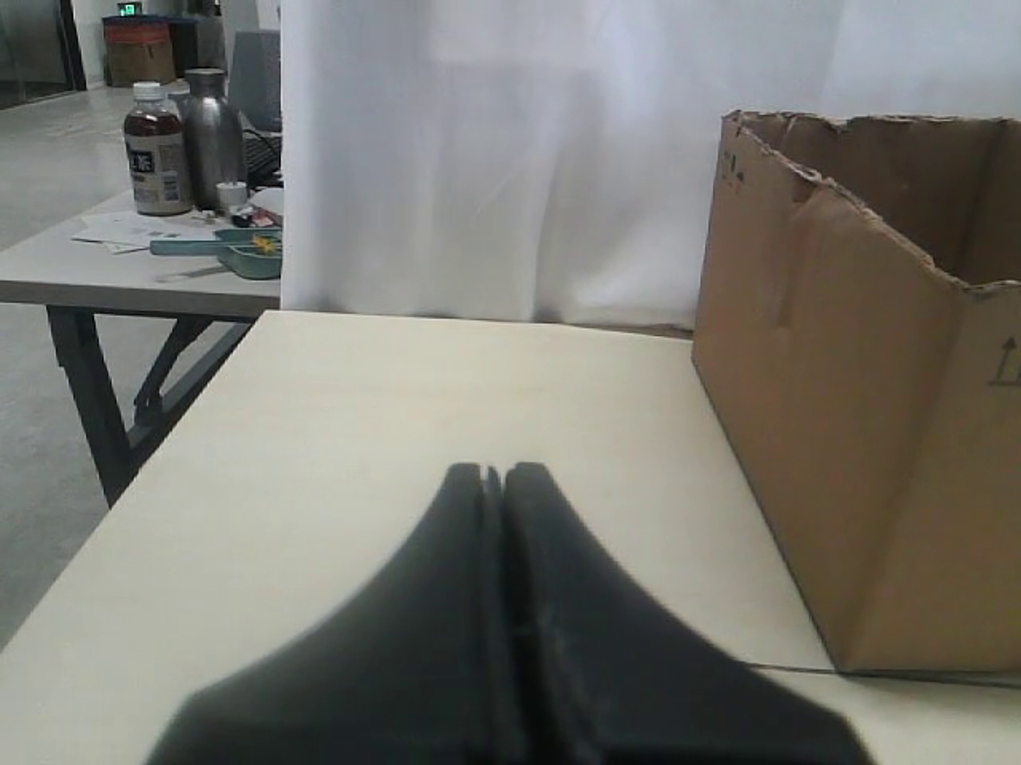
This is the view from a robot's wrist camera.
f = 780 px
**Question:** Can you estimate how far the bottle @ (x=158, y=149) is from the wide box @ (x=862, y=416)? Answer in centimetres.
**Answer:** Somewhere around 91.0 centimetres.

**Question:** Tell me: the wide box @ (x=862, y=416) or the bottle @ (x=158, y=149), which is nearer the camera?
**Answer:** The wide box is closest.

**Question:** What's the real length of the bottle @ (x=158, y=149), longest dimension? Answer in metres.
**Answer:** close to 0.171 metres

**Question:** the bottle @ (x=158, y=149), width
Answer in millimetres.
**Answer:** My estimate is 71 millimetres.

